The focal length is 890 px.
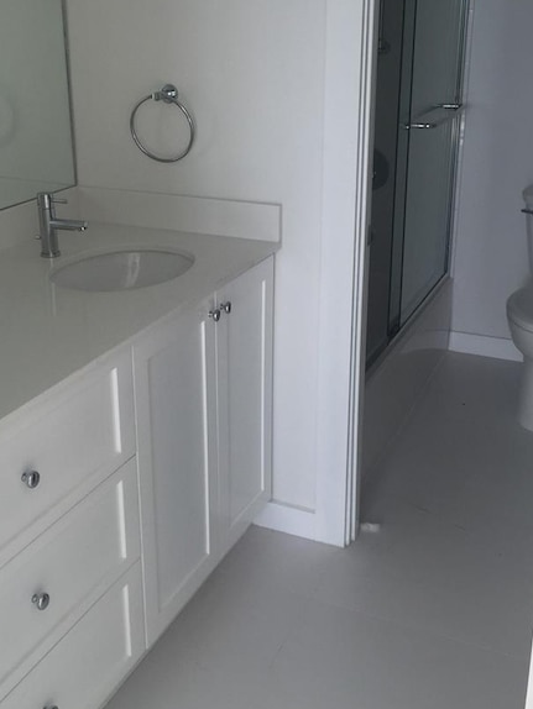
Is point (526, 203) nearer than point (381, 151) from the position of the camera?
No

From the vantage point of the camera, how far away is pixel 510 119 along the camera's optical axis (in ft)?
11.5

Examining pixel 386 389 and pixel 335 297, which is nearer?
pixel 335 297

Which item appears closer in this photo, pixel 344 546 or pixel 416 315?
pixel 344 546

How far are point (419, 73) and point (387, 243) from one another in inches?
24.4

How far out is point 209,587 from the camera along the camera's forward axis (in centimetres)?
236

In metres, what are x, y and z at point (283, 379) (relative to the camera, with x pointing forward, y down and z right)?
(2.46, 0.07, 0.05)

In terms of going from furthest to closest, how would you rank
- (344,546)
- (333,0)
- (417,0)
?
(417,0)
(344,546)
(333,0)

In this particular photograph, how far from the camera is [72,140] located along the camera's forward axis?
243 cm

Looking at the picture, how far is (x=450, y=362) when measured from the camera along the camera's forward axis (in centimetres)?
381

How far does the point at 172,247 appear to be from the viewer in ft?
7.40

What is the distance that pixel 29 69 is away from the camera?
2.24 metres

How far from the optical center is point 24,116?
7.37ft

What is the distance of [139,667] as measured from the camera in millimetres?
2074

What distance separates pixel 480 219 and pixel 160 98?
1.83 metres

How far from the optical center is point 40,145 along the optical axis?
7.62 ft

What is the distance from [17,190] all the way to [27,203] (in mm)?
47

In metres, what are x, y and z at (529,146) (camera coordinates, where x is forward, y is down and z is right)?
(3.51, -0.82, 1.03)

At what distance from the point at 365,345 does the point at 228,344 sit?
1.86ft

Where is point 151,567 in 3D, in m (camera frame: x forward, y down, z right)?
(1.94, 0.46, -0.25)

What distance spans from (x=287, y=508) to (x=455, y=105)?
1811 mm

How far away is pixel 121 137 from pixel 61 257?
1.38ft

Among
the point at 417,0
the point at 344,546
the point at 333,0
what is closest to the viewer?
the point at 333,0
